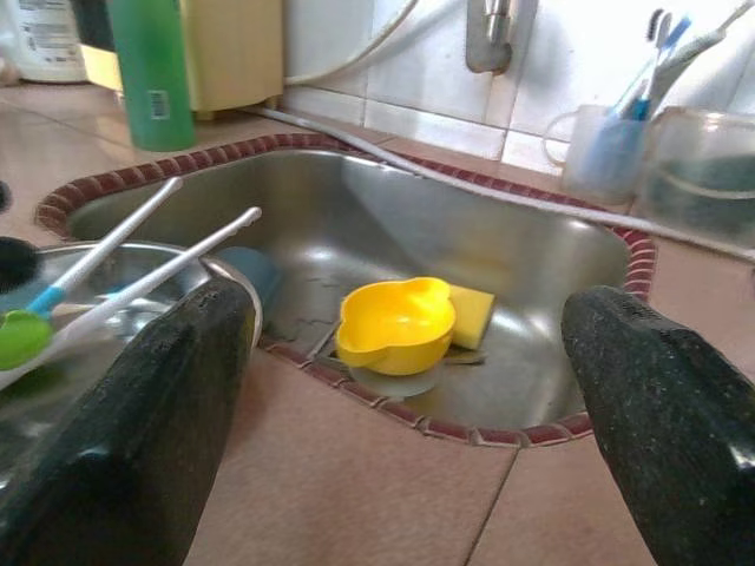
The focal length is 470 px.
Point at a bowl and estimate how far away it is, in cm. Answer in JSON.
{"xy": [396, 323], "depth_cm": 47.1}
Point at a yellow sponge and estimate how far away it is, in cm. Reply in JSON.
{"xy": [473, 305], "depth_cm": 51.1}
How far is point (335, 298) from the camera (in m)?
0.553
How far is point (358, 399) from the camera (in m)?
0.210
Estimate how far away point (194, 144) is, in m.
0.496
